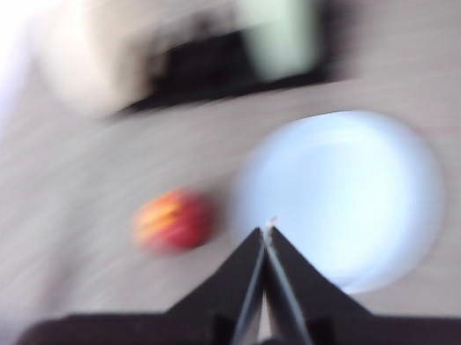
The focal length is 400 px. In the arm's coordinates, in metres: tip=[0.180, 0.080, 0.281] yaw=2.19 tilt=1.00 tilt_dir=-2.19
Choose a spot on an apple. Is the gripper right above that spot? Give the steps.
Apple: at (175, 221)
Going straight down, the gripper lands at: (407, 342)
Offset right in the picture ≈ -0.222 m
Offset up in the picture ≈ 0.128 m
Picture right, in the arm's axes = (cos(yaw), sin(yaw)) = (cos(2.19), sin(2.19)) = (-0.580, 0.814)
Picture up, in the arm's axes = (-sin(yaw), cos(yaw)) = (-0.814, -0.580)
Move = offset right × picture right + offset up × picture up = -0.222 × (-0.580, 0.814) + 0.128 × (-0.814, -0.580) = (0.025, -0.255) m
Target = tip + move = (0.180, 0.080) + (0.025, -0.255) = (0.205, -0.175) m
Distance to move = √(0.025² + (-0.255)²) = 0.256 m
Lined up (within 0.02 m)? 0.256 ≥ 0.02, so no
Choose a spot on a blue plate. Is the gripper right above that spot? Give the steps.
Blue plate: at (340, 196)
Going straight down, the gripper lands at: (407, 342)
Offset right in the picture ≈ -0.043 m
Offset up in the picture ≈ 0.146 m
Picture right, in the arm's axes = (cos(yaw), sin(yaw)) = (cos(2.19), sin(2.19)) = (-0.580, 0.814)
Picture up, in the arm's axes = (-sin(yaw), cos(yaw)) = (-0.814, -0.580)
Move = offset right × picture right + offset up × picture up = -0.043 × (-0.580, 0.814) + 0.146 × (-0.814, -0.580) = (-0.094, -0.120) m
Target = tip + move = (0.180, 0.080) + (-0.094, -0.120) = (0.086, -0.040) m
Distance to move = √((-0.094)² + (-0.120)²) = 0.152 m
Lined up (within 0.02 m)? 0.152 ≥ 0.02, so no
